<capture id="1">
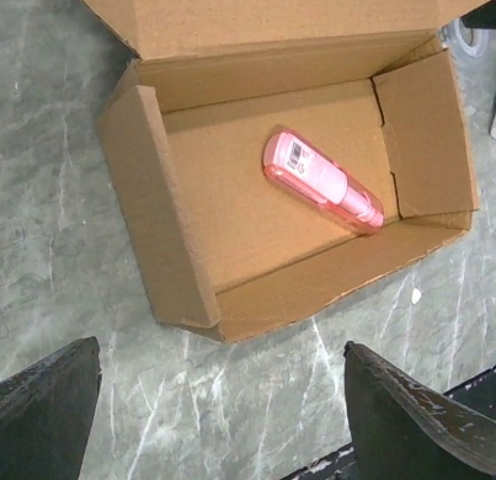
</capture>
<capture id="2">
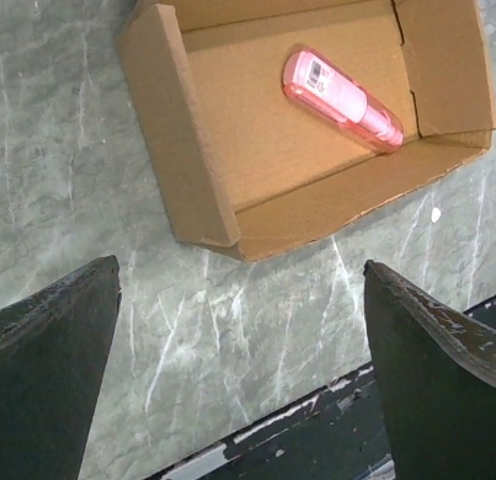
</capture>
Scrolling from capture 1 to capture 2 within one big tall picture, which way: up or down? down
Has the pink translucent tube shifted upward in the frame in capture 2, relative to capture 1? yes
